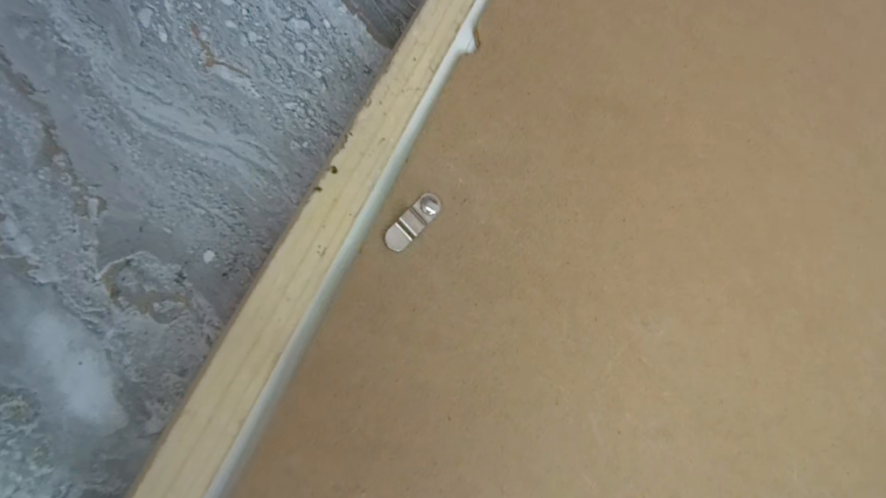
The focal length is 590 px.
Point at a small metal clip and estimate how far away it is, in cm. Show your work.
Position in the image: (407, 228)
Edges: (387, 247), (437, 197)
Size in pixels = sqrt((437 - 387)^2 + (247 - 197)^2) = 71 px
Actual size ≈ 2.2 cm
Distance = focal length * actual size / size in pixels = 590 * 2.2 / 71 = 18.3 cm
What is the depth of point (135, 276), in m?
0.162
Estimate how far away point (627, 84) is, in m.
0.238
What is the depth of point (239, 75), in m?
0.184
